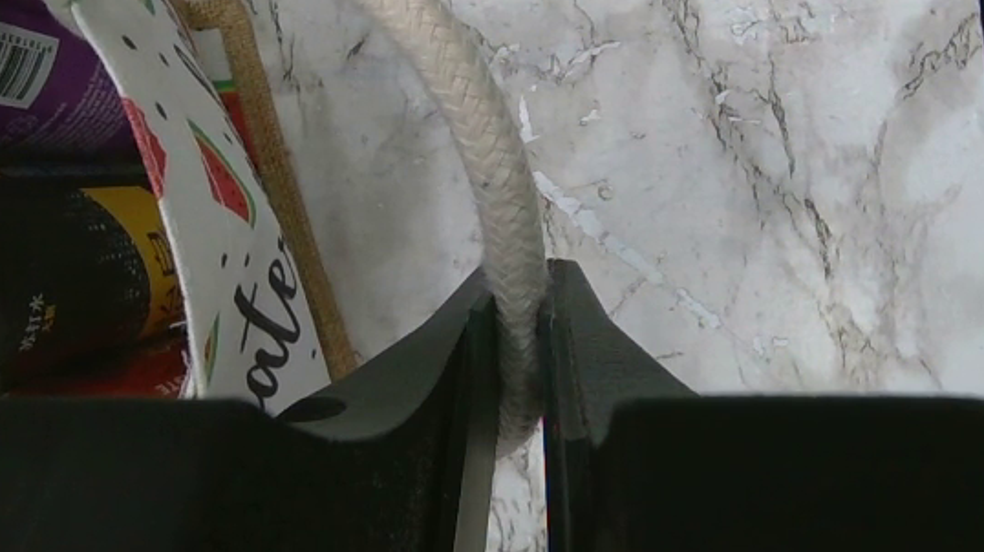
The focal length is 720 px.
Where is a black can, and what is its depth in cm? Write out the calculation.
Location: (72, 269)
Opposite edges: (75, 185), (75, 357)
Apparent size = 357 - 185 = 172 px
Real size: about 4.6 cm
Distance = focal length * real size / apparent size = 720 * 4.6 / 172 = 19.3 cm
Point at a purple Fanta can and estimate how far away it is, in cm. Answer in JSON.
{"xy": [44, 101], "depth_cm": 17.7}
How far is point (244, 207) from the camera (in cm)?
17.7
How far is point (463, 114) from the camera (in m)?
0.108
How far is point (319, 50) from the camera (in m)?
0.291
